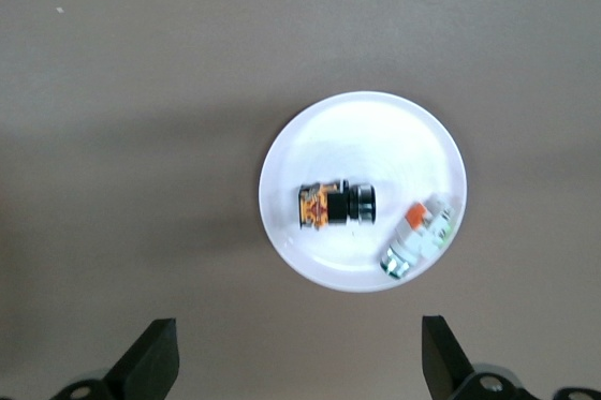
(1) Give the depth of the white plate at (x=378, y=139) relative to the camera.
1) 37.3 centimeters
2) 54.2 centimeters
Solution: 1
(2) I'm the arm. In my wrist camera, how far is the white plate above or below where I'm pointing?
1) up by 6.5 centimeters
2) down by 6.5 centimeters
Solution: 1
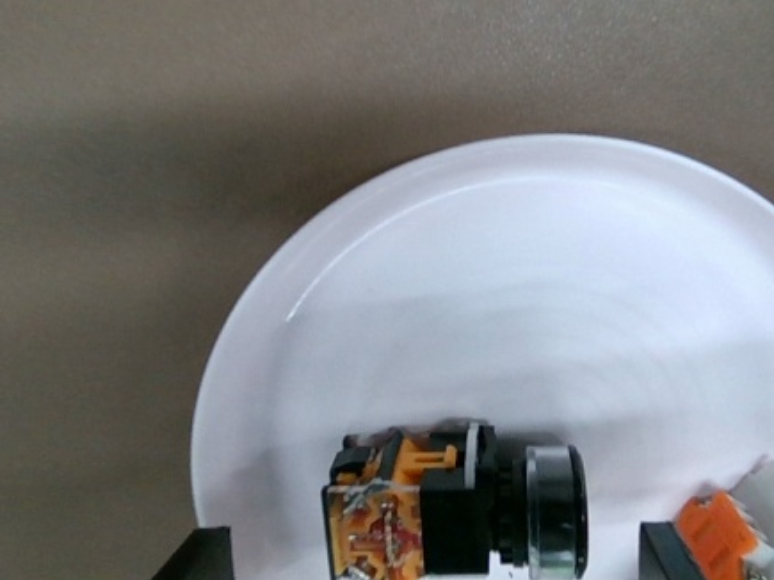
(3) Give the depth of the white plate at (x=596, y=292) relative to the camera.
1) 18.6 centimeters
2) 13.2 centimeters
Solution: 1
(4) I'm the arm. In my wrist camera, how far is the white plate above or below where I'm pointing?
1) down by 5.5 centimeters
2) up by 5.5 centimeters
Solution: 2
